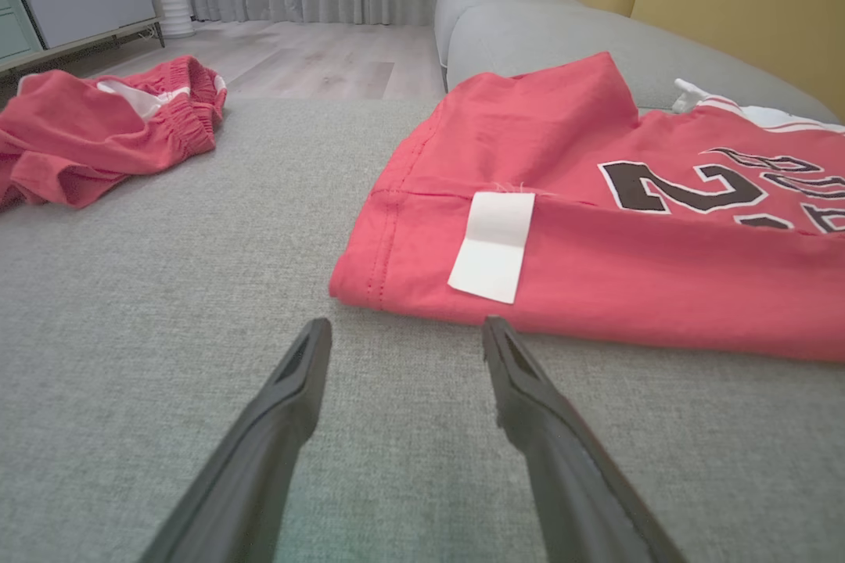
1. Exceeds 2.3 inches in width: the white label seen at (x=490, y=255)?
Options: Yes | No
No
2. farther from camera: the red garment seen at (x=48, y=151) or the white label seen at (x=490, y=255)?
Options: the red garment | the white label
the red garment
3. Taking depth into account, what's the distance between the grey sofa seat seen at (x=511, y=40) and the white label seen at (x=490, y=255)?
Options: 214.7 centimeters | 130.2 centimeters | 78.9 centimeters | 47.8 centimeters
78.9 centimeters
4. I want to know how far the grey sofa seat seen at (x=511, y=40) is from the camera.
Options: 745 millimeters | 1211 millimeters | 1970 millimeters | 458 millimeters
745 millimeters
